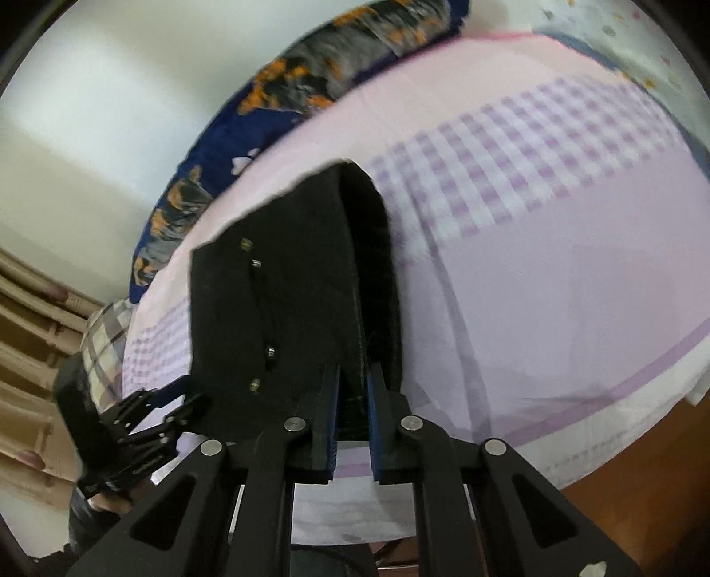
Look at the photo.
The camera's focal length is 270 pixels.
What distance is the pants at column 289, row 311 from the camera at? 155 millimeters.
What is the direct line distance between the spot at column 341, row 115 and the pants at column 289, row 311? 340 millimeters.
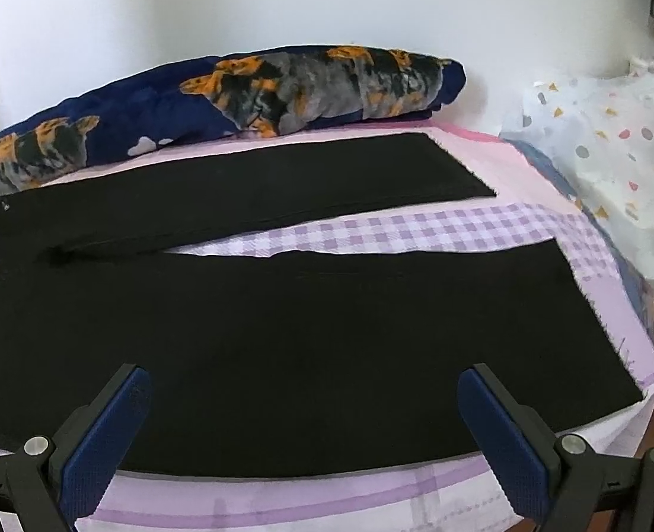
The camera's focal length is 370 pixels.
What distance is the spot at column 42, row 296 from the camera at? 277 millimeters.
What is the direct line distance between the spot at column 6, row 117 and the spot at column 425, row 451? 853 millimeters.
